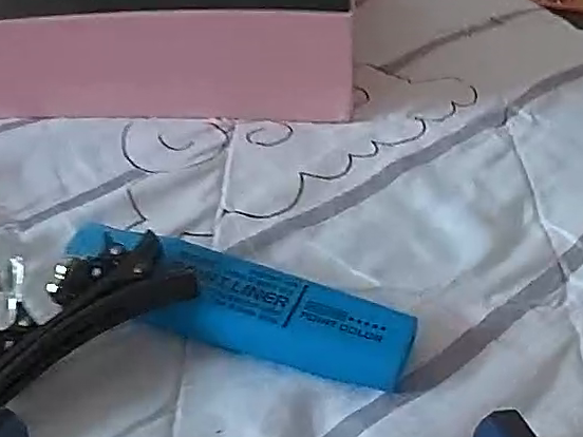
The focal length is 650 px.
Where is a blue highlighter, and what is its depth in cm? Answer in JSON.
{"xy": [249, 307], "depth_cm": 16.2}
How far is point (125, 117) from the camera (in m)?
0.256
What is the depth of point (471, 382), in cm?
15.3
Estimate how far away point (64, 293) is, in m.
0.161
